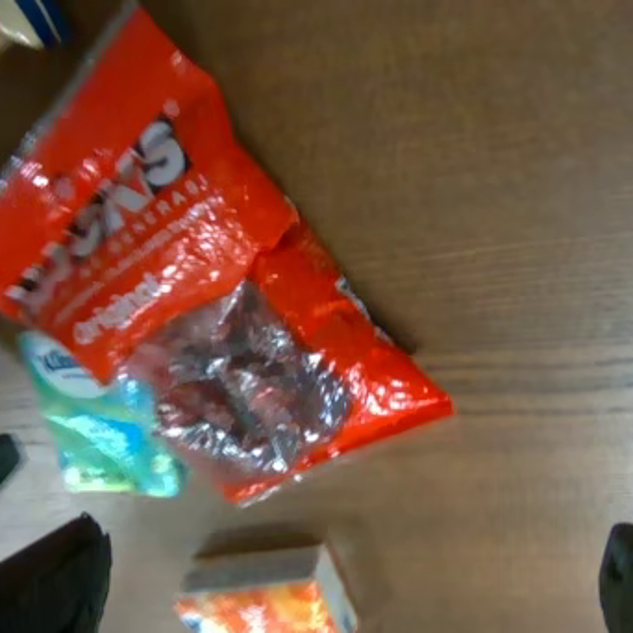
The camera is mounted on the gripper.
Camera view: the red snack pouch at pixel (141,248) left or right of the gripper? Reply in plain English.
Horizontally, the red snack pouch at pixel (141,248) is offset from the gripper to the left.
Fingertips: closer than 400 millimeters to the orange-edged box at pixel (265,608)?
Yes
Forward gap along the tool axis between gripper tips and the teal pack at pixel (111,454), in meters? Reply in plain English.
Projected onto the approach axis, the distance from the fingertips to the teal pack at pixel (111,454) comes to 0.132 meters.
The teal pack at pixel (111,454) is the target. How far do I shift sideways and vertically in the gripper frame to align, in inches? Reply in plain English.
To center the teal pack at pixel (111,454) on the tool axis, the gripper moves 3.9 inches left and 3.1 inches down.
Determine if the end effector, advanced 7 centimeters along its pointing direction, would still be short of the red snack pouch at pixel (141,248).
Yes
